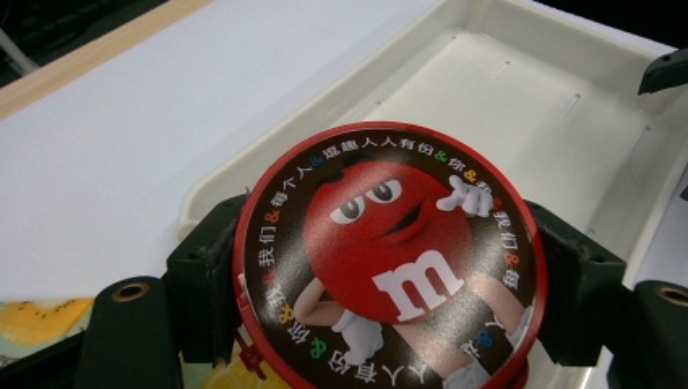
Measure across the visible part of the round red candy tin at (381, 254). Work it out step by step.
True size ≈ 6.6 cm
Opposite edges: (234, 253), (542, 256)
Size in the image = √((542 - 234)² + (256 - 253)²) = 308 px
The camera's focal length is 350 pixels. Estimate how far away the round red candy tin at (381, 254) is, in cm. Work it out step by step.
Distance = focal length × true size / size in the image = 350 × 6.6 / 308 = 7.5 cm
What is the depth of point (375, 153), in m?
0.085
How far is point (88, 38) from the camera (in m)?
1.395
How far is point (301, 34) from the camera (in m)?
0.341
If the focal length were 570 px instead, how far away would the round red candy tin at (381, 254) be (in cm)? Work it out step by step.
Distance = focal length × true size / size in the image = 570 × 6.6 / 308 = 12.2 cm
